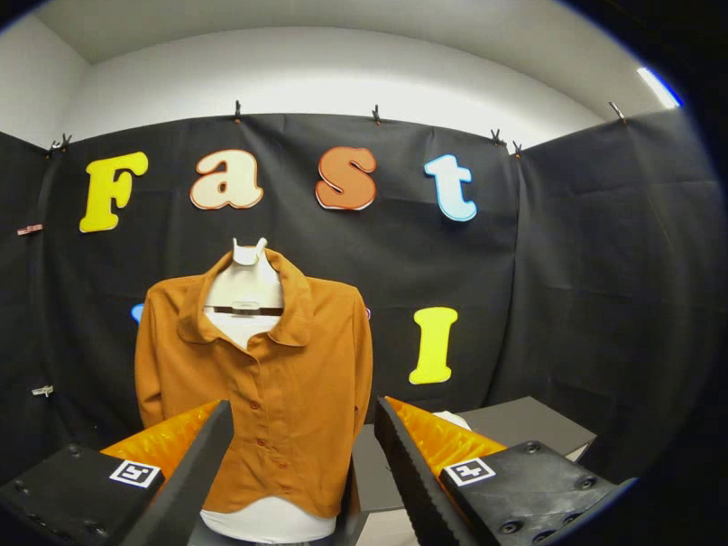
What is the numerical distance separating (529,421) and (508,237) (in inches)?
30.21

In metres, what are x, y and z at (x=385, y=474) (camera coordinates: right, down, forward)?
(0.064, 0.421, 0.425)

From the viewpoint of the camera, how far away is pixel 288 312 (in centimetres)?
43.4

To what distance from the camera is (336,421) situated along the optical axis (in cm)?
45.0

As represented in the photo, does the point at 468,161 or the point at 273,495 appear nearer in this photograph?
the point at 273,495

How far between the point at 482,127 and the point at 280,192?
0.94 m

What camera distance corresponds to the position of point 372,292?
91.3cm

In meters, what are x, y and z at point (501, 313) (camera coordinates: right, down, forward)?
(0.550, 0.175, 1.074)

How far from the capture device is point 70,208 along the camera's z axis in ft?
1.93

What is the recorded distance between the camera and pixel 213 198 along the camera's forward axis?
76.1 cm

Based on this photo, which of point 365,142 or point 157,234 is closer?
point 157,234

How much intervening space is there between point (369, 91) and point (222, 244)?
84.3 cm

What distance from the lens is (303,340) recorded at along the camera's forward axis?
0.44 metres

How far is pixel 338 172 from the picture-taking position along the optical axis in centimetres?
87.4

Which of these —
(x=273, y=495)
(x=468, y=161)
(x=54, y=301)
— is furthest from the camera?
(x=468, y=161)

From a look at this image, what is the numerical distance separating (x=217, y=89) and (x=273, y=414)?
3.731 feet

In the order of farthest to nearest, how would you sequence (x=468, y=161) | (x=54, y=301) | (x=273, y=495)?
1. (x=468, y=161)
2. (x=54, y=301)
3. (x=273, y=495)

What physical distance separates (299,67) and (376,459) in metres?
1.40

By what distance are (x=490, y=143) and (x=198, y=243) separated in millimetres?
1201

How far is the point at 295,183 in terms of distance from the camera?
845 mm

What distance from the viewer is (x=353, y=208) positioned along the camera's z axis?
0.89 m

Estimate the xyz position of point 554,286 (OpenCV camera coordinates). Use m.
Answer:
(0.769, 0.053, 1.000)

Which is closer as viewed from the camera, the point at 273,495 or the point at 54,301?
the point at 273,495
